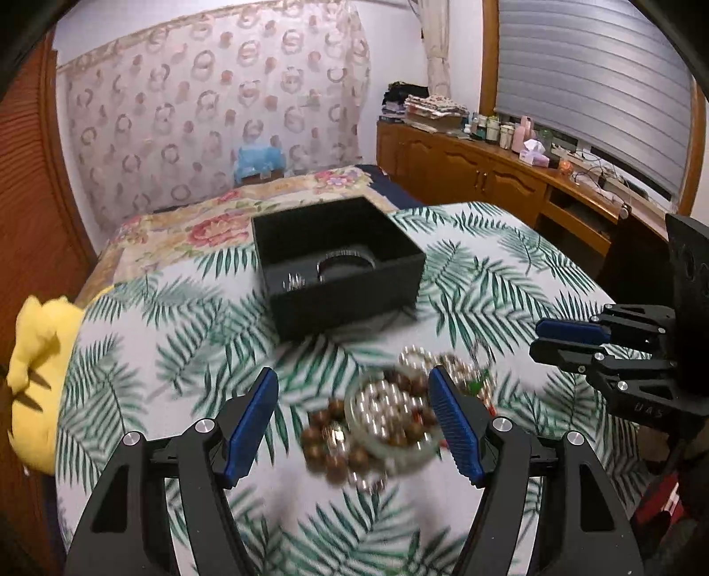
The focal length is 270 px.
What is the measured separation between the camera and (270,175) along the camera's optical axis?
5.447 ft

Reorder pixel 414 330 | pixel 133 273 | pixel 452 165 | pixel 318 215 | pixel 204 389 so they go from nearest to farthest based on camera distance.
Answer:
pixel 204 389, pixel 414 330, pixel 318 215, pixel 133 273, pixel 452 165

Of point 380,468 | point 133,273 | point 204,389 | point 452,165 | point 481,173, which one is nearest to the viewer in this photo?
point 380,468

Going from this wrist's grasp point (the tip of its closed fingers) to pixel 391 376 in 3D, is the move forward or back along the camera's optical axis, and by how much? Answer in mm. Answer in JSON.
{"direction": "forward", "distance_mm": 42}

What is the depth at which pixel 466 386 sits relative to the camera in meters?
0.179

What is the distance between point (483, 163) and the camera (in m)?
1.209

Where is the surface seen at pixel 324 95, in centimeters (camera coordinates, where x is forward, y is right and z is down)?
(158.1, -21.9, -151.7)

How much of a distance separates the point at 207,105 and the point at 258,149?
0.540m

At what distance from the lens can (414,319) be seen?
0.238 metres

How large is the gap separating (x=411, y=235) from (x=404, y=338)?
0.167 meters

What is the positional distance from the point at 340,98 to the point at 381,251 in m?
2.002

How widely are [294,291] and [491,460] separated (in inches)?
6.05

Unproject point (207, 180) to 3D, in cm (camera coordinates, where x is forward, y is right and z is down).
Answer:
(164.7, -107.8, -88.3)

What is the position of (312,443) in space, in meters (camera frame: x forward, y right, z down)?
(0.148, -0.026, 0.086)

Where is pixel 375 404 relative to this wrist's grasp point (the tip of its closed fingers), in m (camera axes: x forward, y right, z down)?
(0.023, 0.013, 0.026)

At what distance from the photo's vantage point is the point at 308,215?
279 millimetres

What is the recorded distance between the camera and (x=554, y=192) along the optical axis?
0.921 metres

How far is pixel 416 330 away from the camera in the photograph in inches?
9.03

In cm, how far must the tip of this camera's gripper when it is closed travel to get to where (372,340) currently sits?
9.2

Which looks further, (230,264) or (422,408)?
(230,264)

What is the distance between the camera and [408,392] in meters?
0.166

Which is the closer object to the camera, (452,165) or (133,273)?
(133,273)

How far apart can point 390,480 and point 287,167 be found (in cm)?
212.0

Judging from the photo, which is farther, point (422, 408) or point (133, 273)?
point (133, 273)

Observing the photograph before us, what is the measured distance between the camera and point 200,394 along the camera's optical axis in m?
0.178

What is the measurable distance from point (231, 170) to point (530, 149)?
192.0cm

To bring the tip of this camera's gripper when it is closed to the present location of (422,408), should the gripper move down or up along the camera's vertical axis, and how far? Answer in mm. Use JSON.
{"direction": "down", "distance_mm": 34}
